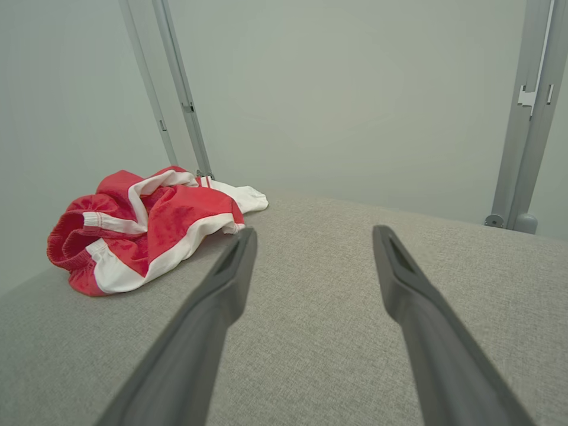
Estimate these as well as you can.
- the depth at the surface at (139, 349)? Tell me briefly.
- Estimated at 27.1 cm.
- the depth at the surface at (455, 296)? Tell me briefly.
- Estimated at 25.1 cm.
- the depth at the surface at (386, 218)? Tell me briefly.
- Estimated at 41.0 cm.
- the depth at the surface at (337, 412)? Tell me briefly.
- Estimated at 18.7 cm.
- the depth at the surface at (512, 293)? Tell me briefly.
- Estimated at 24.3 cm.
- the depth at the surface at (190, 83)? Tell me briefly.
- Estimated at 105.6 cm.
